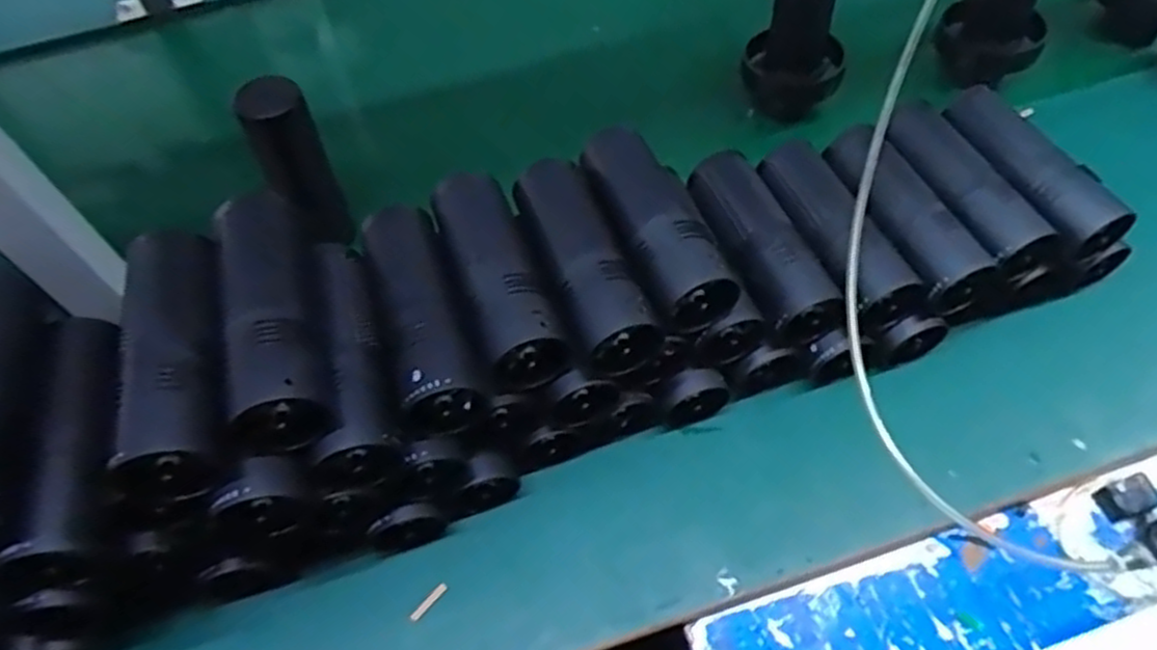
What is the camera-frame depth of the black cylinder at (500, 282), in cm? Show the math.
Edge pixels: (456, 175), (539, 386)
Real span across the view ≈ 15.4 cm
Apparent span = √((539 - 456)² + (386 - 175)²) = 227 px
Focal length ≈ 760 px
Distance = focal length × real span / apparent span = 760 × 15.4 / 227 = 51.6 cm
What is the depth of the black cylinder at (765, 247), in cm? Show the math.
Edge pixels: (714, 154), (819, 336)
Real span across the view ≈ 16.3 cm
Apparent span = √((819 - 714)² + (336 - 154)²) = 210 px
Distance = focal length × real span / apparent span = 760 × 16.3 / 210 = 59.0 cm
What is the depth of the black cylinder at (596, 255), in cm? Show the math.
Edge pixels: (535, 163), (637, 369)
Real span across the view ≈ 15.8 cm
Apparent span = √((637 - 535)² + (369 - 163)²) = 230 px
Distance = focal length × real span / apparent span = 760 × 15.8 / 230 = 52.2 cm
